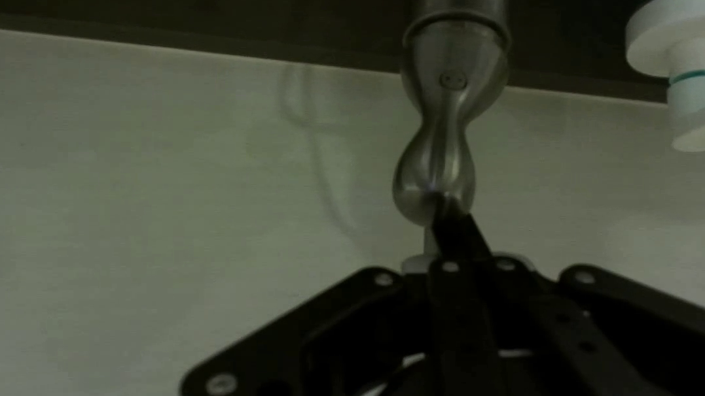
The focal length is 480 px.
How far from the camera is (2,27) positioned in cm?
35.1

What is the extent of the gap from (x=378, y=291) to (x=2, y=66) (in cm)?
36.7

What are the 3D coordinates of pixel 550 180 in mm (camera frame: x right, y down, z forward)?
(133, -12, 319)

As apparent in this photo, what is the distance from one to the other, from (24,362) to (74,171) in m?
0.130

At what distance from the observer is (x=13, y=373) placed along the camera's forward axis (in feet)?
1.052

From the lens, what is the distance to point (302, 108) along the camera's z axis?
1.112 ft

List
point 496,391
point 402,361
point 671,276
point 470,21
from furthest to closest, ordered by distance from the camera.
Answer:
point 671,276 → point 470,21 → point 402,361 → point 496,391

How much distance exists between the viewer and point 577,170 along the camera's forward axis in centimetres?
31.9

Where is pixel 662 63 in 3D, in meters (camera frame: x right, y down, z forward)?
(0.165, -0.072, 0.253)

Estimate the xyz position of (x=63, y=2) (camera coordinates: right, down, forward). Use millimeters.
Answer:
(-192, -131, 326)

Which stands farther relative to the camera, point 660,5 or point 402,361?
point 660,5

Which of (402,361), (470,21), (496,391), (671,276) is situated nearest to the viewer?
(496,391)

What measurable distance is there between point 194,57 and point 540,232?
0.884ft

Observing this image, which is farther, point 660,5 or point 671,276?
point 671,276

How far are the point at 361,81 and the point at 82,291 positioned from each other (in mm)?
238

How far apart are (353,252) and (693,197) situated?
0.229 meters

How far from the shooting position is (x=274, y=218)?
13.11 inches

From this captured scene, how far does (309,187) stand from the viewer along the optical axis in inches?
13.16

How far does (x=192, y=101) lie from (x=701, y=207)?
35.3cm

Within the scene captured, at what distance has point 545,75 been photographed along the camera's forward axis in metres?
0.312

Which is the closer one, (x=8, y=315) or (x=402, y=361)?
(x=402, y=361)

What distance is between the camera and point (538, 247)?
316 mm

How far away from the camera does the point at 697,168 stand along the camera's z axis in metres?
0.315
